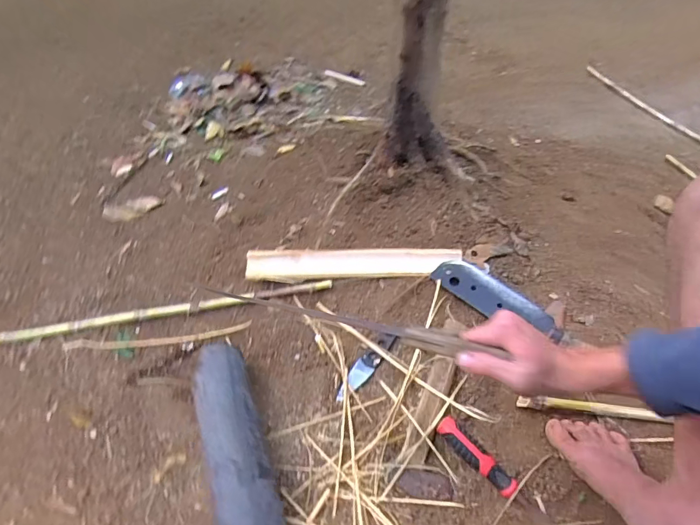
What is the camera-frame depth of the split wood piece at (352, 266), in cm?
78.4
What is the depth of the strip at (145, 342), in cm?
72.1
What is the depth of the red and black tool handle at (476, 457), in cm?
58.8
